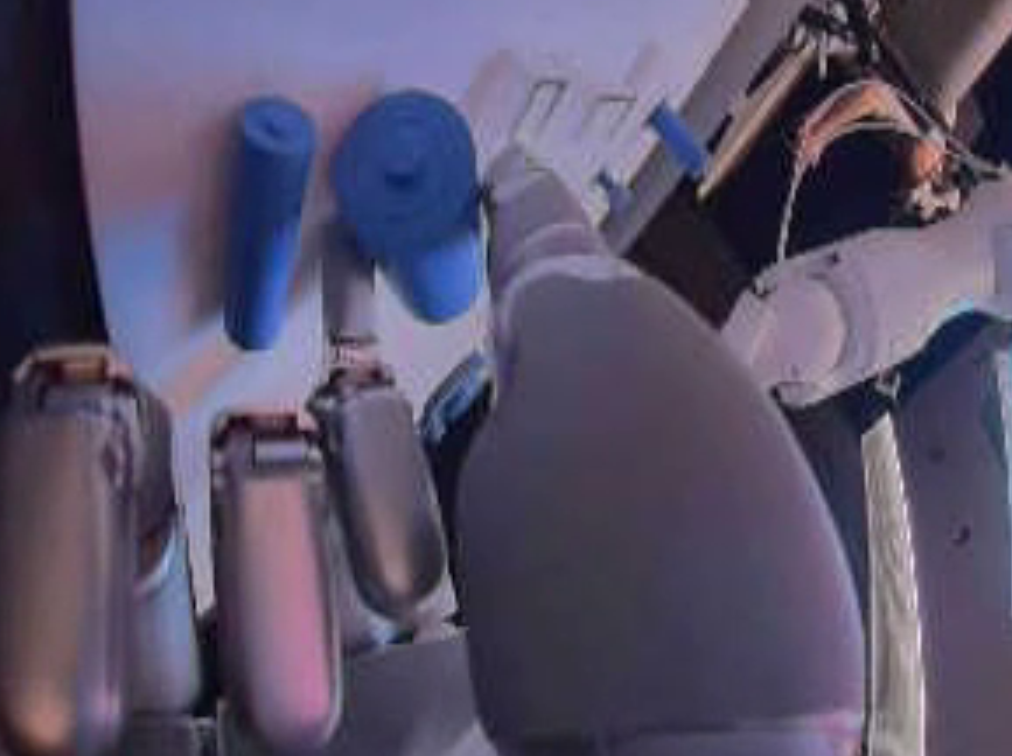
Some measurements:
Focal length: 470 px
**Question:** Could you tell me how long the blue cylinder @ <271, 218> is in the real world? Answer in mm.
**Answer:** That's around 48 mm.

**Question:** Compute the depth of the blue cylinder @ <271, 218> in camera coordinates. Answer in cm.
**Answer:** 8.2 cm, roughly.

